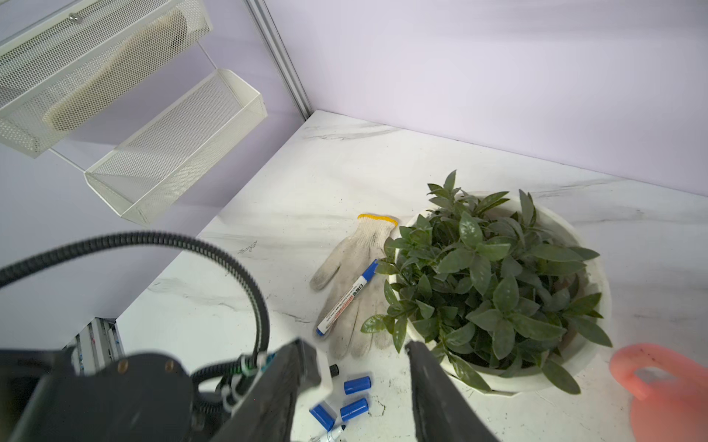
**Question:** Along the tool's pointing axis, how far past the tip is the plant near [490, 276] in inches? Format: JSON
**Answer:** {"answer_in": 2.6}

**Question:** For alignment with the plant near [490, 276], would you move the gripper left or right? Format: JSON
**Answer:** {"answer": "right"}

